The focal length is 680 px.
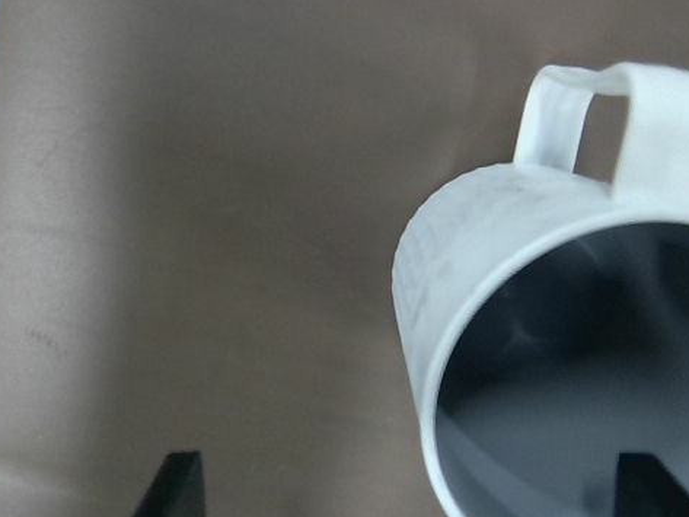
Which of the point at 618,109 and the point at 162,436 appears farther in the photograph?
the point at 162,436

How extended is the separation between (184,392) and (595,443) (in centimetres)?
14.0

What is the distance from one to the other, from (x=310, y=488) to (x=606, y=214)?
167 mm

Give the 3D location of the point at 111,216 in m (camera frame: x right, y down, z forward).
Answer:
(-0.078, -0.014, 0.228)

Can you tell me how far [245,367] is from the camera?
245 mm

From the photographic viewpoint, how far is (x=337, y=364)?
0.245m

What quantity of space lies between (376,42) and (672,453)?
0.470ft

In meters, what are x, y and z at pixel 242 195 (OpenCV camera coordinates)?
(-0.034, -0.021, 0.227)

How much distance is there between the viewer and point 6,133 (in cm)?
21.9

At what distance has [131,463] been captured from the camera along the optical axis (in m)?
0.256

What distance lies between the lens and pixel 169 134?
220mm

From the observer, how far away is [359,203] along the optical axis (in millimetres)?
228

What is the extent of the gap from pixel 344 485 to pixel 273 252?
9.6cm

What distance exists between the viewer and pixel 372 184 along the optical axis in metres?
0.226

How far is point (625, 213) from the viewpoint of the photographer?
0.468ft

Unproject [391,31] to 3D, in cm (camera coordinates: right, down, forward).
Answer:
(1.5, -7.1, 21.2)

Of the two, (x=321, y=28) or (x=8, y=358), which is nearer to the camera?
(x=321, y=28)

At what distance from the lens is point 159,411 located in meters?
0.250

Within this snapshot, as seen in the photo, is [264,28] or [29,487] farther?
[29,487]

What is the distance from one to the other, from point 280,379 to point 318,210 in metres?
0.064
